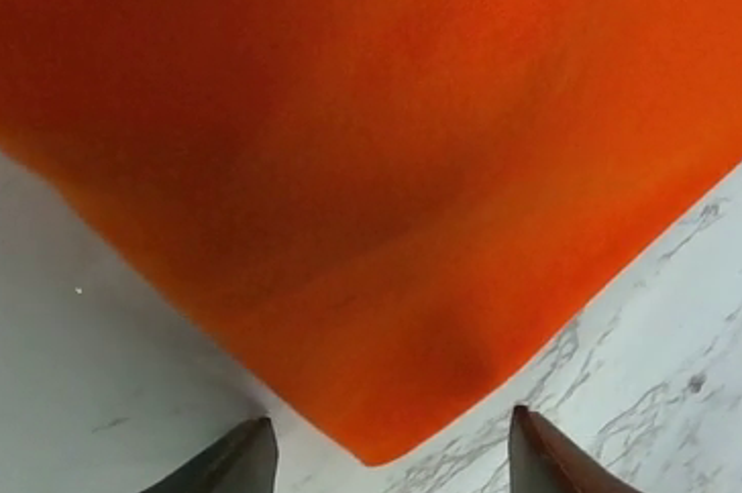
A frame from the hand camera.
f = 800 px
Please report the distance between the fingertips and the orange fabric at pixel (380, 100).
around 6.2 cm
